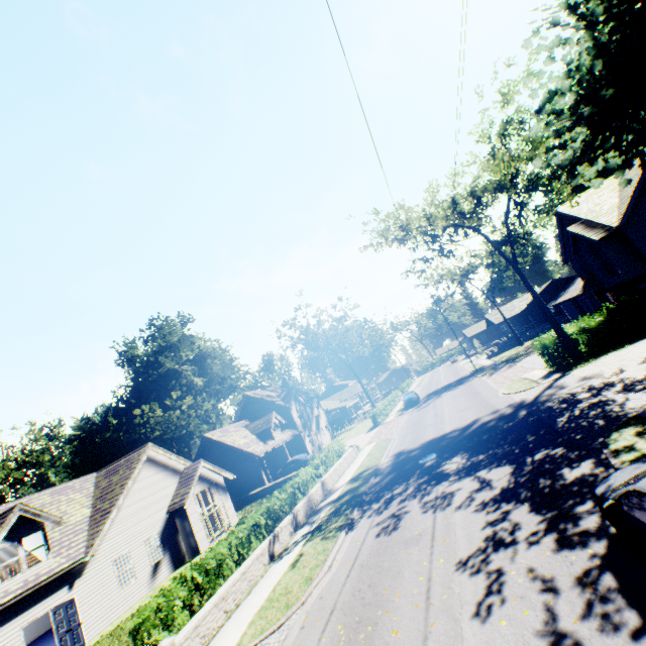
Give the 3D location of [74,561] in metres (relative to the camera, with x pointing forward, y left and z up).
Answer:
(15.71, 12.10, -11.61)

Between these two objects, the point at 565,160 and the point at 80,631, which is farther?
the point at 80,631

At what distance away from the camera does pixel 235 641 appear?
8.90 meters

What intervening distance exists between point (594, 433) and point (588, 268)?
27.6m

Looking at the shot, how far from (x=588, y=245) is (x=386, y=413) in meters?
28.1

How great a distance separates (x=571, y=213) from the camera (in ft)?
92.0

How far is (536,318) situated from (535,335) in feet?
19.5

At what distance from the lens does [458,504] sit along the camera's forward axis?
412 inches

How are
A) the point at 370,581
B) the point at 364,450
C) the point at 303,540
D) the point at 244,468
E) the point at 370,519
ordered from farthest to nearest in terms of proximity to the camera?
1. the point at 244,468
2. the point at 364,450
3. the point at 303,540
4. the point at 370,519
5. the point at 370,581

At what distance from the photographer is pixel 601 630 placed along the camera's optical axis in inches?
187

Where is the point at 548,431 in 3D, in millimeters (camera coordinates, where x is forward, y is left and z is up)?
(12539, -8758, -4212)

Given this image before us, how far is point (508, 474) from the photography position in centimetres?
1075

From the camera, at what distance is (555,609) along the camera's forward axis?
5.39 metres

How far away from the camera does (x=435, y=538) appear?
30.2ft

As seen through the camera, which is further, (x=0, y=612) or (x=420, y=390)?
(x=420, y=390)

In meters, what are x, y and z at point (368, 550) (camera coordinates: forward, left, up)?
(10.45, -1.49, -7.36)

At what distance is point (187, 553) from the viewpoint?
20938 mm

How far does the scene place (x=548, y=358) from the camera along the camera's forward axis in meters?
22.3

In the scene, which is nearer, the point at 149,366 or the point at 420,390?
the point at 420,390

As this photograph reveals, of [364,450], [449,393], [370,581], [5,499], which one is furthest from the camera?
[5,499]

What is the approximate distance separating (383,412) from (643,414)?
3314cm

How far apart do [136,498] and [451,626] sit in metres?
20.4

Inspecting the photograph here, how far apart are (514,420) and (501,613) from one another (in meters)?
11.9
